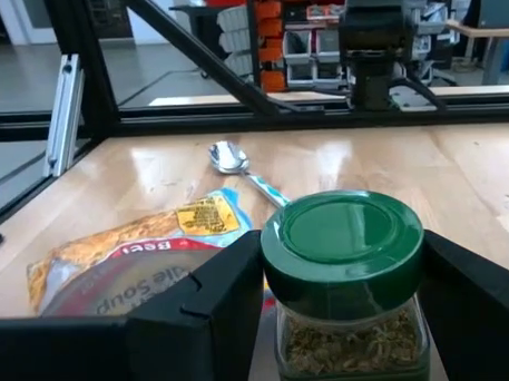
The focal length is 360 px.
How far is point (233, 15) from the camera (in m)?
2.335
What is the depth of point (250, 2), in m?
2.232
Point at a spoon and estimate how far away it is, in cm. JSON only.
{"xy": [229, 162], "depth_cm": 38.2}
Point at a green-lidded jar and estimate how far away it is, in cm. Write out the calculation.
Pixel: (341, 240)
Endpoints: (272, 289), (418, 283)
Size in pixels = √((418 − 272)² + (289 − 283)²) = 146 px
Physical size ≈ 3.5 cm
Distance = focal length × physical size ÷ size in pixels = 360 × 3.5 ÷ 146 = 8.6 cm
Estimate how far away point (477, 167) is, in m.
0.367
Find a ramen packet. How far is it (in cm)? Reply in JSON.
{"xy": [136, 257], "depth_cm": 19.5}
